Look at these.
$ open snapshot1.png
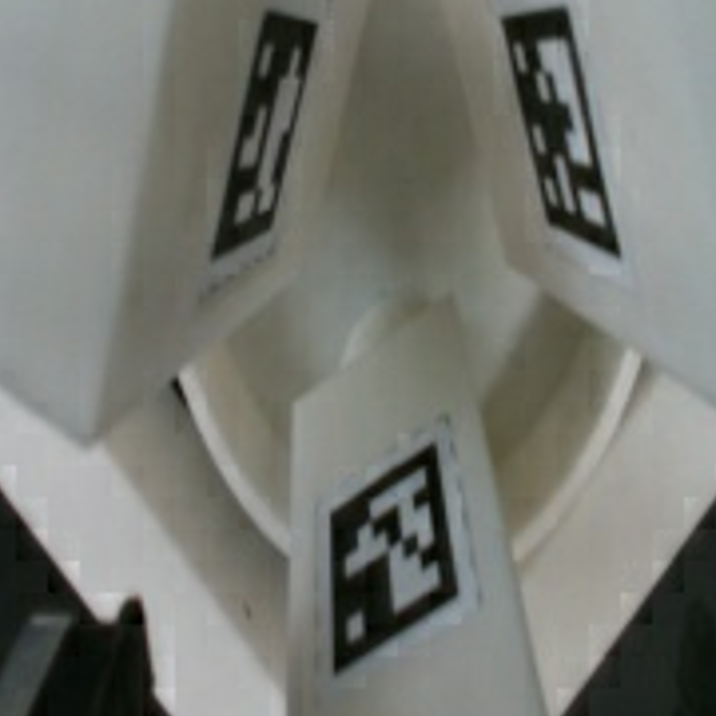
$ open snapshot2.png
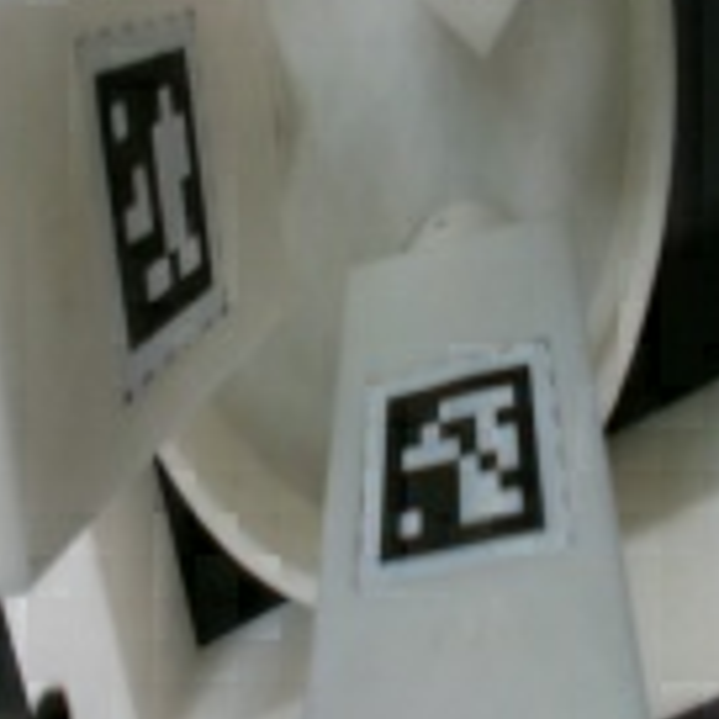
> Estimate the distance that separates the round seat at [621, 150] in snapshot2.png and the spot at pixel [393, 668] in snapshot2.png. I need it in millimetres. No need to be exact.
Approximately 78 millimetres
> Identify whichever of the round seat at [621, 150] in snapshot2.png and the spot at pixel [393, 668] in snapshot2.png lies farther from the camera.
The round seat at [621, 150] in snapshot2.png
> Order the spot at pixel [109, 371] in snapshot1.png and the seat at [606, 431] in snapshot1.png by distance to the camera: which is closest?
The spot at pixel [109, 371] in snapshot1.png
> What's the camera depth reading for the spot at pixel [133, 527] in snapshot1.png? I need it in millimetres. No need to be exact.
Approximately 139 millimetres
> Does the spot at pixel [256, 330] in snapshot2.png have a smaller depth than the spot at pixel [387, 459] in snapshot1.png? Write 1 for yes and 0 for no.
0
